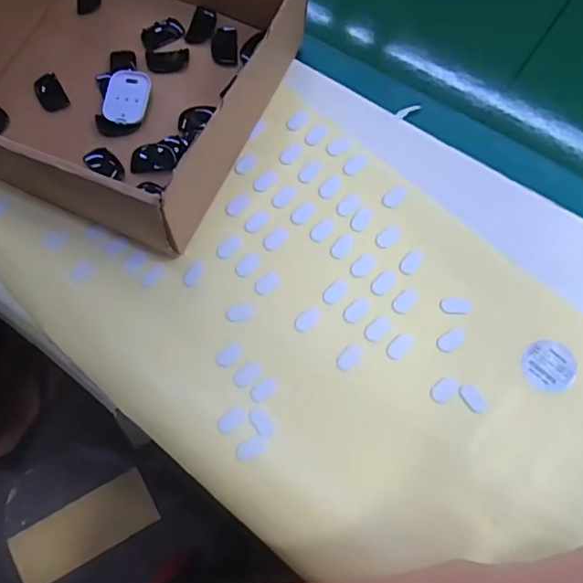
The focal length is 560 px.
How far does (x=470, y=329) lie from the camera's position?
34.9cm

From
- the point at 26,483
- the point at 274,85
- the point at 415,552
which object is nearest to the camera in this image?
the point at 415,552

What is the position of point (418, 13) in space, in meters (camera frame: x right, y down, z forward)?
(0.319, -0.707, 1.476)

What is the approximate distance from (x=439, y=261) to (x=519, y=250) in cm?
4.9

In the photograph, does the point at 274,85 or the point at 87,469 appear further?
the point at 87,469

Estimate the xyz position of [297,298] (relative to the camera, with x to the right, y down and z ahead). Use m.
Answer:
(0.003, 0.005, 0.351)

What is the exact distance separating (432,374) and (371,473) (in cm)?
6.9

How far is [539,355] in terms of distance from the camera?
1.136 feet

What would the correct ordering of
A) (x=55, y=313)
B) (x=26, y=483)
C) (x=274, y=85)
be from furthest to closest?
1. (x=26, y=483)
2. (x=274, y=85)
3. (x=55, y=313)

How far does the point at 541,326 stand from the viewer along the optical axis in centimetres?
35.1

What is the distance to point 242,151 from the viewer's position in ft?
1.27

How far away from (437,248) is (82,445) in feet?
2.82

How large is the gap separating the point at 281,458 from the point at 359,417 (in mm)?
51

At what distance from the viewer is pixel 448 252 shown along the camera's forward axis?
14.36 inches

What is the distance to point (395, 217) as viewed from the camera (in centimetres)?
37.2

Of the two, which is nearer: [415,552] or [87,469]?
[415,552]

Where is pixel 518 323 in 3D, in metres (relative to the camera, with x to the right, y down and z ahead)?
(0.136, 0.020, 0.352)

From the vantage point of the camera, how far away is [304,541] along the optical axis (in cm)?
30.2

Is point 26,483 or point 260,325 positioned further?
point 26,483

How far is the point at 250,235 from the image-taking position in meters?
0.36

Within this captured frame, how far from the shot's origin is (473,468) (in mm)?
322

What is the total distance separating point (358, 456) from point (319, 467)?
23mm

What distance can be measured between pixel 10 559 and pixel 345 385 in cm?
94.0
